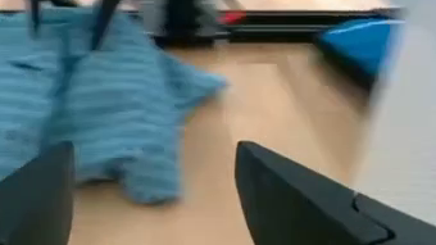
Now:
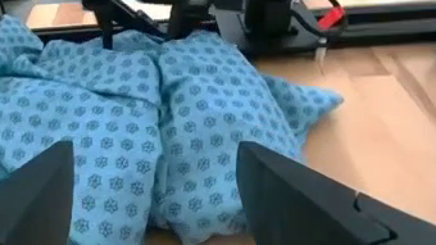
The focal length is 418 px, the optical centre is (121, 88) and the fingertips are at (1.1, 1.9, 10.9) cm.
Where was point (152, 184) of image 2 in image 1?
[41, 137]
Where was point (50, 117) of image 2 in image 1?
out of view
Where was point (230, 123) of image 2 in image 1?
[118, 96]
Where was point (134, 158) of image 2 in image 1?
[30, 116]
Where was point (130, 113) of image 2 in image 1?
[36, 79]
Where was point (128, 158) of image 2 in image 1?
[26, 115]
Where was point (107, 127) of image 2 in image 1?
[14, 90]
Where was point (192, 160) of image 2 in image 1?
[81, 122]
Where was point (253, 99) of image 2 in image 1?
[143, 77]
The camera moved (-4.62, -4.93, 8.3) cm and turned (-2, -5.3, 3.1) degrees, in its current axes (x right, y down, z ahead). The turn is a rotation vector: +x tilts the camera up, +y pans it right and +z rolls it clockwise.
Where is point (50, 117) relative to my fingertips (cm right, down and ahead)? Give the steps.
Match in image 1: out of view, so can't triangulate
Depth: about 32.1 cm
Right of the camera = (x - centre x) * depth / focal length = (50 - 121) * 32.1 / 418 = -5.5 cm
Down from the camera = (y - centre y) * depth / focal length = (117 - 88) * 32.1 / 418 = 2.2 cm
From the fingertips = (right, down, depth) - fingertips = (-5.5, 2.2, 32.1) - (1.1, 1.9, 10.9) = (-6.6, 0.3, 21.2) cm
Is that point where the fingertips would close? no
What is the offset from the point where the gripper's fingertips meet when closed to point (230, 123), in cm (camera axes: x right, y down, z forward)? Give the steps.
Match in image 1: (118, 96)
Lens distortion: small
With the camera's turn undone = (118, 96) rotated by (2, 5.3, -3.1) degrees = (157, 81)
Parallax in x = 157 - 230 = -73 px
Pixels from centre = 157 - 121 = 36 px
Depth = (focal length * move right - pixels from centre * move ahead) / parallax = (418 * (-4.62) - 36 * 8.3) / (-73) = (-1931.16 - 298.8) / (-73) = -2229.96 / (-73) = 30.5 cm
Right of the camera = (x - centre x) * depth / focal length = (230 - 121) * 30.5 / 418 = 8.0 cm
Down from the camera = (y - centre y) * depth / focal length = (123 - 88) * 30.5 / 418 = 2.6 cm
From the fingertips = (right, down, depth) - fingertips = (8.0, 2.6, 30.5) - (1.1, 1.9, 10.9) = (6.9, 0.7, 19.6) cm
Is that point where the fingertips would close? no
